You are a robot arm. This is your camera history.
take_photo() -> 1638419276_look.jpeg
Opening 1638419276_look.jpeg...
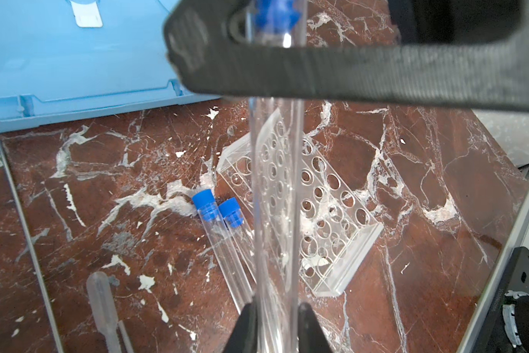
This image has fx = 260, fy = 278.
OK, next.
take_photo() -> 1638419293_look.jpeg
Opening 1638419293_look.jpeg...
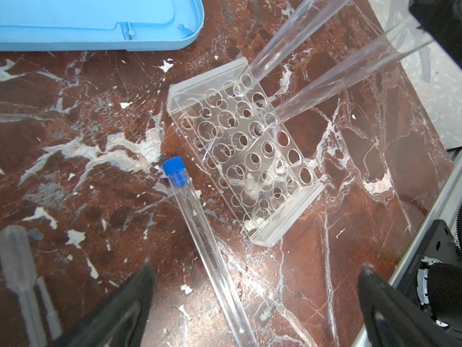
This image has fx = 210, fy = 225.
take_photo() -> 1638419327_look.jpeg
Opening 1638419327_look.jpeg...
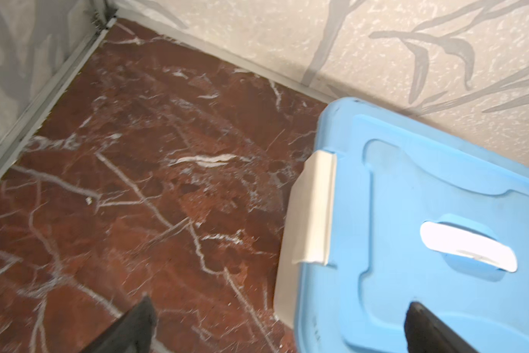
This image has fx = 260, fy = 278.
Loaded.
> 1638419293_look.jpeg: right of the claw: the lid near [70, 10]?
no
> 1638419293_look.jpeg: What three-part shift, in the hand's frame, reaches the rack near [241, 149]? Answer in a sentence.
I'd say 1.1 centimeters left, 0.6 centimeters up and 12.4 centimeters forward.
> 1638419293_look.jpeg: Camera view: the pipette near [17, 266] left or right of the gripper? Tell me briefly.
Left, judging by the image.
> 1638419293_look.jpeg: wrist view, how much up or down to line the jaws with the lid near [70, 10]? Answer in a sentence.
Move 11.2 centimeters up.
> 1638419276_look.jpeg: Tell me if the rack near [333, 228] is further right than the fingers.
yes
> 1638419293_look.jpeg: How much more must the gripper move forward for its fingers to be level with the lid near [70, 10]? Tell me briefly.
The lid near [70, 10]: 13.0 centimeters.
